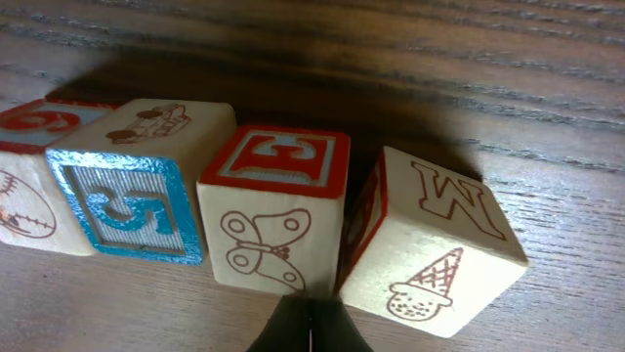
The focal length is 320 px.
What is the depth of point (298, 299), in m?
0.075
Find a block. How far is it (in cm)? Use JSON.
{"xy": [127, 165], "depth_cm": 6.2}
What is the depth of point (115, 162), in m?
0.062
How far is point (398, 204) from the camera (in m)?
0.064
